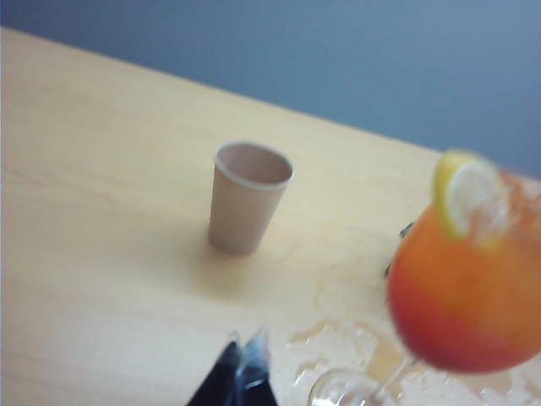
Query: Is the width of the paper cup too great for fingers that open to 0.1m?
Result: No.
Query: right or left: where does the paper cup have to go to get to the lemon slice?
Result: Right.
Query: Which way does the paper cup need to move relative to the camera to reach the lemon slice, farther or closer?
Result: Closer.
